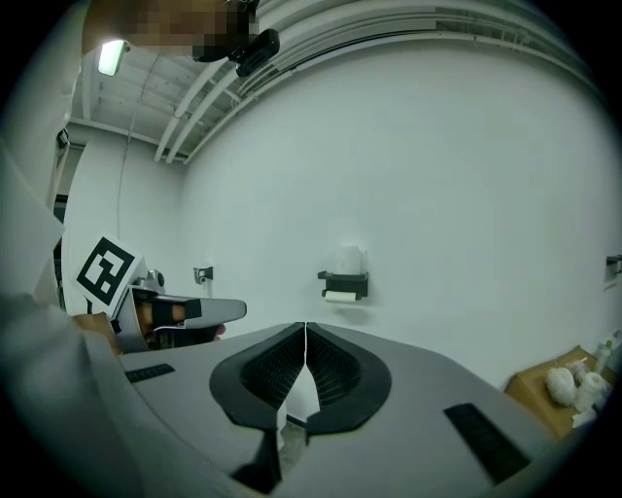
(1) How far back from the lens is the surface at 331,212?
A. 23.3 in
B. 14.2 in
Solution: A
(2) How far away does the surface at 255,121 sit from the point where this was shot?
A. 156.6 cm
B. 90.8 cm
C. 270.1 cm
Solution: B
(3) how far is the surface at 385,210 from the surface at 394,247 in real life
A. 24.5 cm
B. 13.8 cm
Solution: B
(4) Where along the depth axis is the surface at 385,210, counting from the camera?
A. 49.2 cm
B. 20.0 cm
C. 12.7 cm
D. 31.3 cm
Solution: A
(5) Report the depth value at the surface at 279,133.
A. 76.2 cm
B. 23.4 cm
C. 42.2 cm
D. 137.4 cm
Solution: A
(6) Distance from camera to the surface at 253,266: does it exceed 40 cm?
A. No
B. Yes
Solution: B
